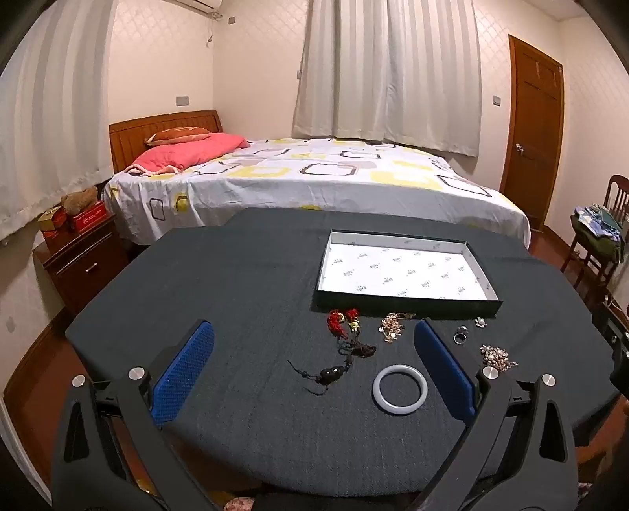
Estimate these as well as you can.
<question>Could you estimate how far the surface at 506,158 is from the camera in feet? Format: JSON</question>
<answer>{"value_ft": 5.5}</answer>
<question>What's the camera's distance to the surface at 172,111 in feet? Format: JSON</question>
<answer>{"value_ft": 4.9}</answer>
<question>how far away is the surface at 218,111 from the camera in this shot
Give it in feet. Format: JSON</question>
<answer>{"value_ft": 6.6}</answer>
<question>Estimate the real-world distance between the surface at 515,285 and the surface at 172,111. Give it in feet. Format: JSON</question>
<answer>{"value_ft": 7.7}</answer>
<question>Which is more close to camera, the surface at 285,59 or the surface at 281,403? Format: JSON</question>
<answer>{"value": "surface at 281,403"}</answer>
